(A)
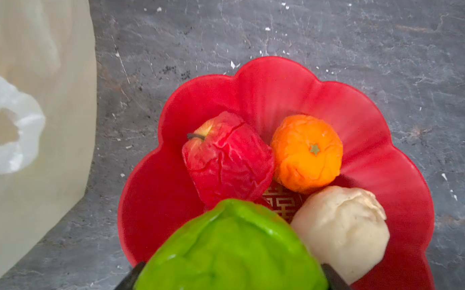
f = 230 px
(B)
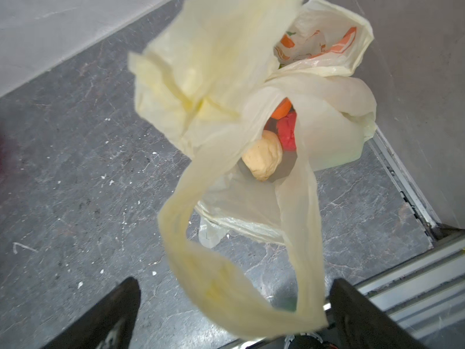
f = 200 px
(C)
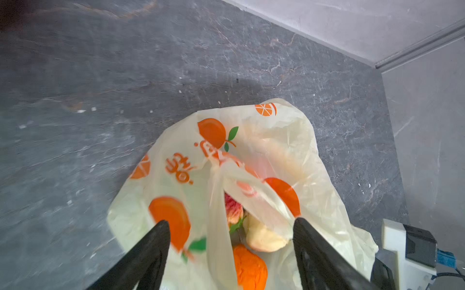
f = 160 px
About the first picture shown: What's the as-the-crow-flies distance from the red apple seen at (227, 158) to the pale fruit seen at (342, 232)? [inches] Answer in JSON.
{"answer_in": 3.8}
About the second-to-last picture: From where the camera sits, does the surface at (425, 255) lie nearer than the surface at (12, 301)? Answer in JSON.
{"answer": true}
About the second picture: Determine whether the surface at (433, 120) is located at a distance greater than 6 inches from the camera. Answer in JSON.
{"answer": true}
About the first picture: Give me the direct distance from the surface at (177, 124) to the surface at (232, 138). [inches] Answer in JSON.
{"answer_in": 2.2}
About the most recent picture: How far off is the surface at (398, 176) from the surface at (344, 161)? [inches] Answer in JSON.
{"answer_in": 10.5}
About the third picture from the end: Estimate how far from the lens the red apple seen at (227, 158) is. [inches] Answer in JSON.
{"answer_in": 6.2}
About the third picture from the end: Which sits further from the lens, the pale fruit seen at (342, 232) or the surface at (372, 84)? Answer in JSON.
{"answer": "surface at (372, 84)"}
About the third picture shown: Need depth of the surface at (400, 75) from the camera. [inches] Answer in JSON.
{"answer_in": 23.4}
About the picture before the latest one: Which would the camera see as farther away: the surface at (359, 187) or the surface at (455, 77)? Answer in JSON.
{"answer": "surface at (359, 187)"}
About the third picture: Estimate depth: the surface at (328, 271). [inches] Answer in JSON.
{"answer_in": 2.4}
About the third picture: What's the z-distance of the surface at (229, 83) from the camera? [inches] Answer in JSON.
{"answer_in": 12.9}
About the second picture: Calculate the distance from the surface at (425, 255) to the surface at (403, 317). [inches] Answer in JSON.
{"answer_in": 3.9}
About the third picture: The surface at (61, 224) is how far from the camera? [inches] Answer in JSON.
{"answer_in": 7.8}
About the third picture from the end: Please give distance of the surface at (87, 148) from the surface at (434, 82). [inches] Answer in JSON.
{"answer_in": 17.8}
